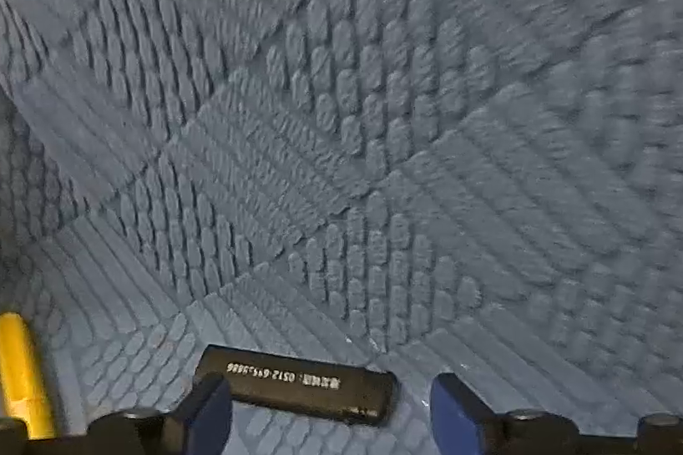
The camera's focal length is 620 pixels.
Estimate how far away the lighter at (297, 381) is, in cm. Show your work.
Actual size ~ 2.1 cm
Edge pixels: (292, 412), (301, 358)
Apparent size = sqrt((301 - 292)**2 + (412 - 358)**2) = 55 px
Depth = focal length * actual size / apparent size = 620 * 2.1 / 55 = 23.7 cm
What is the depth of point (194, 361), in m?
0.25
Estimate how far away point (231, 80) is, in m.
0.20
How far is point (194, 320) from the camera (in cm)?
26.0
